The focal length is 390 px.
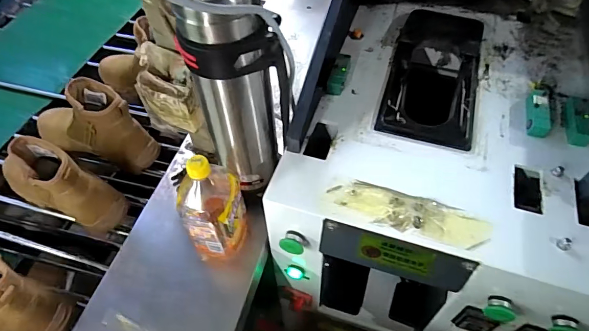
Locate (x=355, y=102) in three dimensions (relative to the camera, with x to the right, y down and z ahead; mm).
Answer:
(107, -109, 680)

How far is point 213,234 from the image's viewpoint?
1.932 feet

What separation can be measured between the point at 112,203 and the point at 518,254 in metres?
0.665

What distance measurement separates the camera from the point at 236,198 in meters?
0.601

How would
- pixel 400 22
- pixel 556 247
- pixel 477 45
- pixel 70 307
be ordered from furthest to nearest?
pixel 400 22, pixel 477 45, pixel 70 307, pixel 556 247

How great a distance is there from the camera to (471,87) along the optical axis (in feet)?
2.262

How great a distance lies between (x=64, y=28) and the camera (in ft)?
4.719

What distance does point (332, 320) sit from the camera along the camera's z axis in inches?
34.15

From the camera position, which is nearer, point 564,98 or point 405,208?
point 405,208

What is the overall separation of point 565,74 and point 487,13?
0.759ft

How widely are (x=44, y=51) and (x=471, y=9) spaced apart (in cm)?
139.9

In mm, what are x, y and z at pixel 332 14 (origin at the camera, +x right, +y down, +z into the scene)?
(64, -253, 653)

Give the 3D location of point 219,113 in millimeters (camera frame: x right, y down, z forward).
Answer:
(-111, -77, 572)

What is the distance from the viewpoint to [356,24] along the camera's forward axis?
2.742 ft

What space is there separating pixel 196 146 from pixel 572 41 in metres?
0.787

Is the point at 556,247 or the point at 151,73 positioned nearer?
the point at 556,247

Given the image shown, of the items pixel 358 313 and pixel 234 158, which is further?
pixel 358 313

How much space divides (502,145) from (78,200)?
698 millimetres

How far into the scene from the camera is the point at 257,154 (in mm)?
653

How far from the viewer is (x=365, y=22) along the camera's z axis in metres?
0.842

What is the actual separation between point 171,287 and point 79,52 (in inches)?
48.80

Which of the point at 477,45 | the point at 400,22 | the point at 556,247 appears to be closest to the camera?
the point at 556,247

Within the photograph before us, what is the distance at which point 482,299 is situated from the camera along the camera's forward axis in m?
0.571
